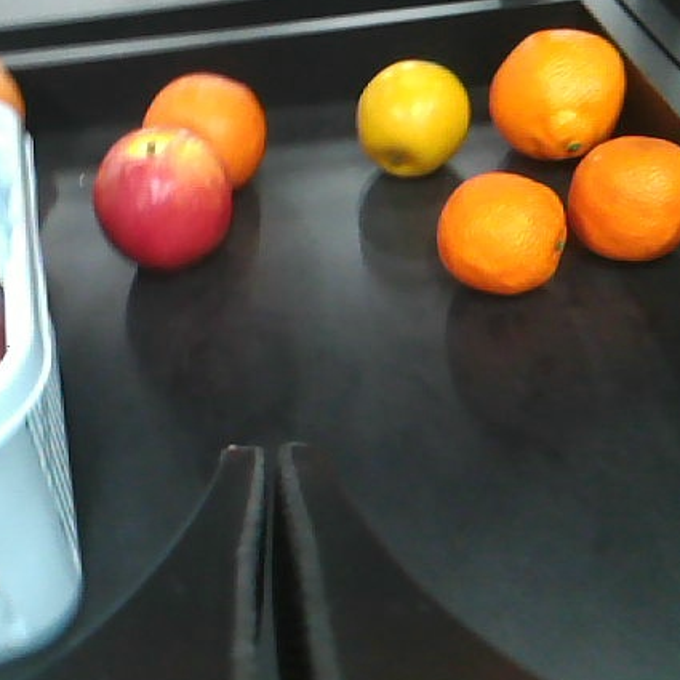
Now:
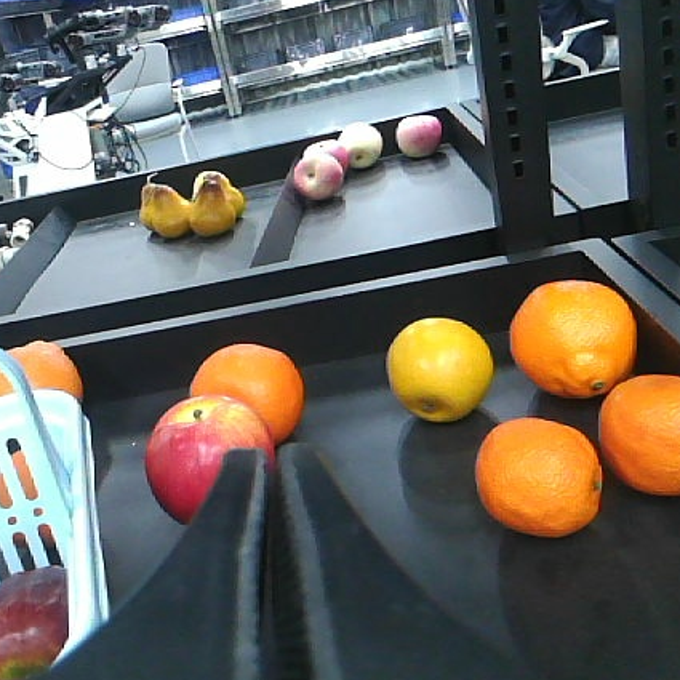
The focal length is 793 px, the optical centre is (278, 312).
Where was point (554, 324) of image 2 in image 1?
[541, 76]
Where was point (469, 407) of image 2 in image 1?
[438, 162]
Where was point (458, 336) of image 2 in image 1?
[437, 84]
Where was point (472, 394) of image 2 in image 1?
[443, 149]
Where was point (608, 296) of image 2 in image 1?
[603, 50]
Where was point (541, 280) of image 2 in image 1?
[535, 28]
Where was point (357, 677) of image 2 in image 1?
on the gripper
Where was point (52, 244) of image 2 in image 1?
out of view
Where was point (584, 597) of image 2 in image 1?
[529, 351]
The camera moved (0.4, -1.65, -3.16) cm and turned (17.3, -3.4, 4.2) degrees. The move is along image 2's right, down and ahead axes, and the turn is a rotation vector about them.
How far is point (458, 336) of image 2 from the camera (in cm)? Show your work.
In image 1: (437, 84)
Lens distortion: small
Corrected for the turn = (437, 84) rotated by (-17.3, 3.4, -4.2) degrees = (471, 316)
Shift in y = 316 - 336 = -20 px
Pixels from centre = 316 - 312 = 4 px
Depth = (focal length * move down - pixels from centre * move ahead) / shift = (793 * (-1.65) - 4 * (-3.16)) / (-20) = (-1308.45 - (-12.64)) / (-20) = -1295.81 / (-20) = 64.8 cm
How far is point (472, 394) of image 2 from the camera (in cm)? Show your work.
In image 1: (443, 149)
Lens distortion: small
Corrected for the turn = (443, 149) rotated by (-17.3, 3.4, -4.2) degrees = (486, 377)
Shift in y = 377 - 394 = -17 px
Pixels from centre = 377 - 312 = 65 px
Depth = (focal length * move down - pixels from centre * move ahead) / shift = (793 * (-1.65) - 65 * (-3.16)) / (-17) = (-1308.45 - (-205.4)) / (-17) = -1103.05 / (-17) = 64.9 cm
